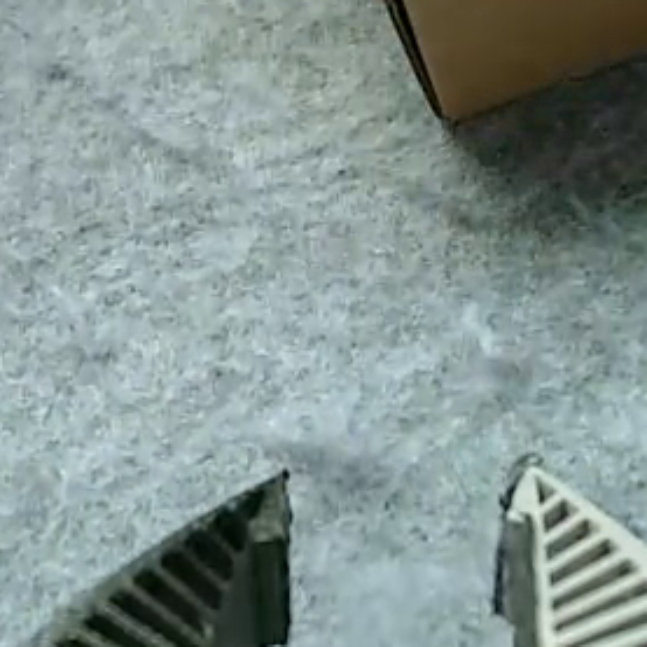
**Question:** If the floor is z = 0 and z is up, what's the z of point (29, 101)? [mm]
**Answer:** It's 0mm up.

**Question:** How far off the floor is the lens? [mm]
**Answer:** The camera is at 163mm.

